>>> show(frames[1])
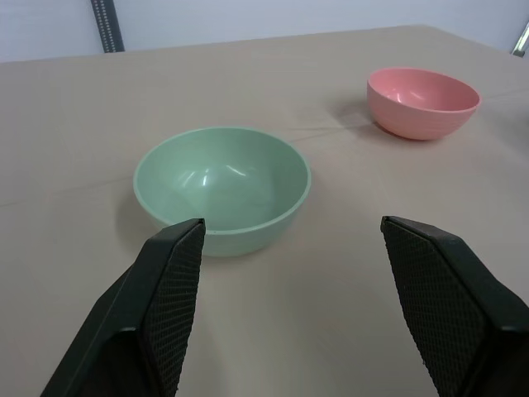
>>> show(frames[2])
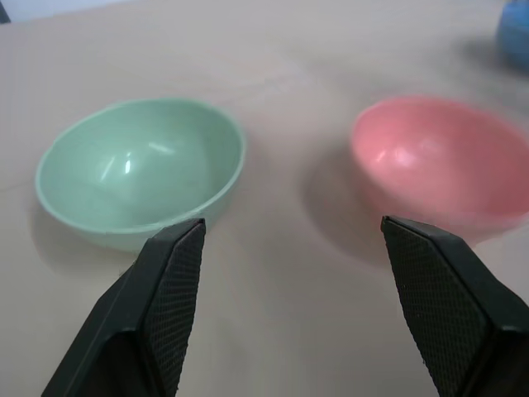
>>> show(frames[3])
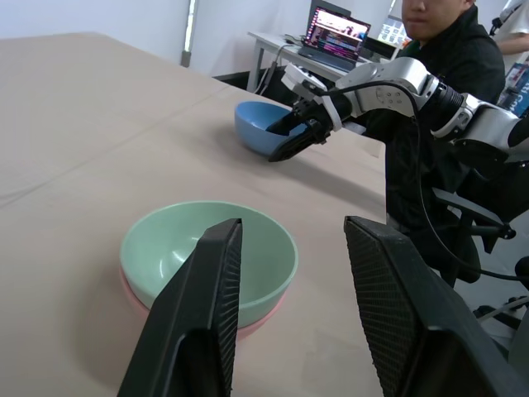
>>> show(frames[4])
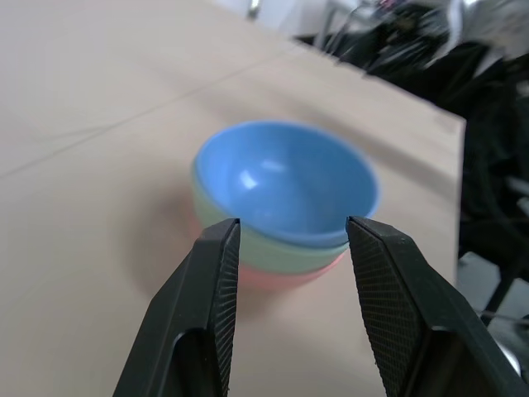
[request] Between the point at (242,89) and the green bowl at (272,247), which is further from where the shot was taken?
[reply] point at (242,89)
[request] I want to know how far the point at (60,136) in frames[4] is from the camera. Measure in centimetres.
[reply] 33.3
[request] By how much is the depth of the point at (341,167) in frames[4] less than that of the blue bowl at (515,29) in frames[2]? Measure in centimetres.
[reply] 10.8
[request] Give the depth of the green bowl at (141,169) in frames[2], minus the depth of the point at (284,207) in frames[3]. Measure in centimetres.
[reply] -16.2
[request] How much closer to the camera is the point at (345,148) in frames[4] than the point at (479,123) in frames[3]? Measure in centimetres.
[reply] 13.2
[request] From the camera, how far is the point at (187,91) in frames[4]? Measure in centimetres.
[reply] 48.0
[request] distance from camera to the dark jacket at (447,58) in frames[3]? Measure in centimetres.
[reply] 91.2
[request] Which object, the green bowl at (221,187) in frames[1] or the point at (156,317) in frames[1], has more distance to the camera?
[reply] green bowl at (221,187) in frames[1]
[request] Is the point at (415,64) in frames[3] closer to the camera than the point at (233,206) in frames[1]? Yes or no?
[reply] no
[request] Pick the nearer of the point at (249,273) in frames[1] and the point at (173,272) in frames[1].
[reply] point at (173,272) in frames[1]
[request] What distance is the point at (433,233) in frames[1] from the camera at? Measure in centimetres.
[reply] 7.8
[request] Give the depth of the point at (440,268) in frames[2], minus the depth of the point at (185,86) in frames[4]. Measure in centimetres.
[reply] -42.1
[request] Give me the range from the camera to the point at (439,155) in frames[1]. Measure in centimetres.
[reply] 37.5
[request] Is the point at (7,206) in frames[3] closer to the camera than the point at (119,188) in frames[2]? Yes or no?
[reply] no
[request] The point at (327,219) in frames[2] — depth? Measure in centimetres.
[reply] 25.0
